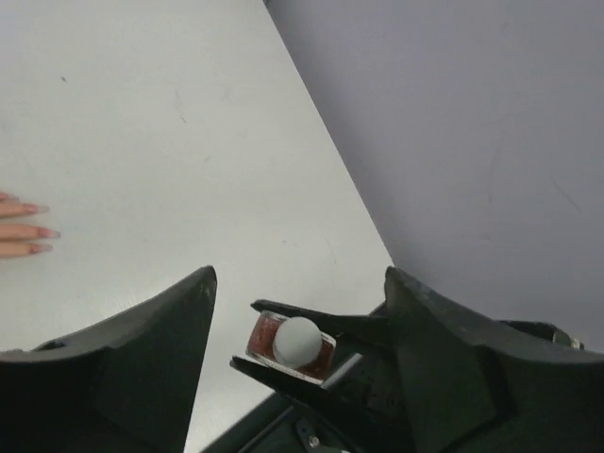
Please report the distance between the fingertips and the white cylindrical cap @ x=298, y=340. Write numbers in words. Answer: Three centimetres.
